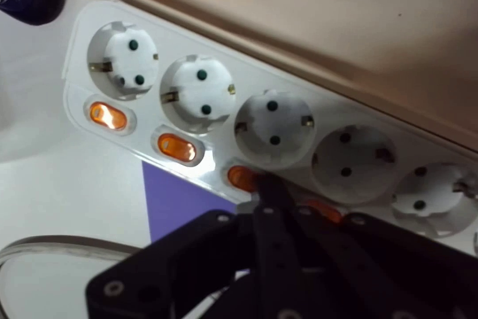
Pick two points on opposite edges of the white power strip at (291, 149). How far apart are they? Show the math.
Actual size ≈ 22.2 cm
Edge pixels: (66, 54), (476, 228)
Size in pixels = √((476 − 66)² + (228 − 54)²) = 445 px
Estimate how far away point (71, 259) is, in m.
0.257
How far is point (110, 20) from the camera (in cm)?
16.3
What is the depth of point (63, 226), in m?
0.252
